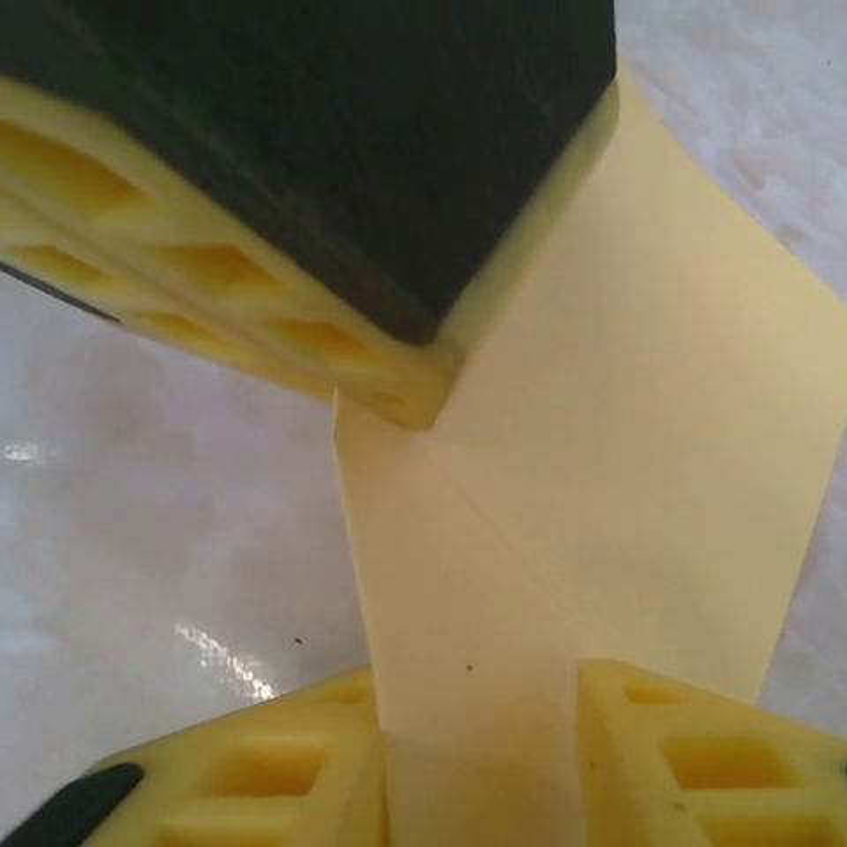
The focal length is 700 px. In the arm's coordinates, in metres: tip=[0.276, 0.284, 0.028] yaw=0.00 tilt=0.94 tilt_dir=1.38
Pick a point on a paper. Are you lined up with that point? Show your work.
Paper: at (636, 442)
Spot straight below the gripper: (466, 707)
Error right in the image ≈ 0.032 m
Error up in the image ≈ 0.049 m
Image right, in the arm's axes = (cos(yaw), sin(yaw)) = (cos(0.00), sin(0.00)) = (1.000, 0.000)
Image up, in the arm's axes = (-sin(yaw), cos(yaw)) = (0.000, 1.000)
Move = error right × image right + error up × image up = 0.032 × (1.000, 0.000) + 0.049 × (0.000, 1.000) = (0.032, 0.049) m
New position = tip + move = (0.276, 0.284) + (0.032, 0.049) = (0.308, 0.333) m
Length of the move = √(0.032² + 0.049²) = 0.059 m
Lined up (within 0.02 m)? 0.059 ≥ 0.02, so no
